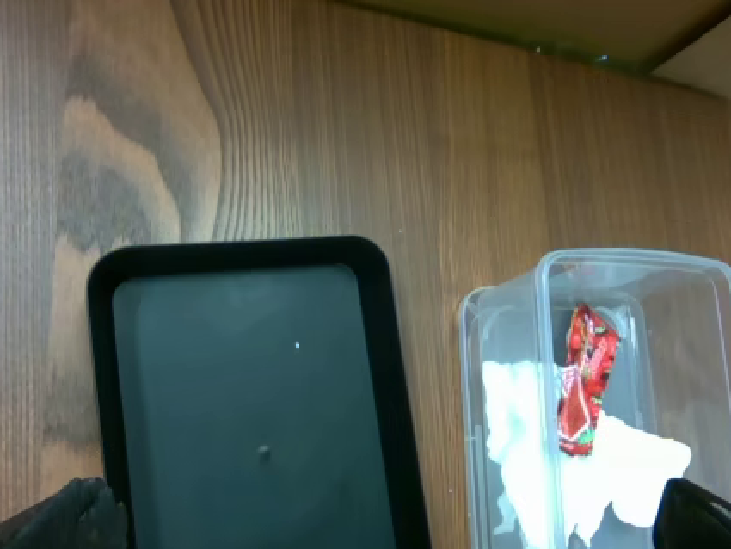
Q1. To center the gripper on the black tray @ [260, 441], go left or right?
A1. left

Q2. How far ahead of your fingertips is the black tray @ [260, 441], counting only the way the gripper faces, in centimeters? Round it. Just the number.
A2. 22

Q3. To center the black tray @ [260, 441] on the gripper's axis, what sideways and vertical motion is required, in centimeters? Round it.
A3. 9 left and 17 down

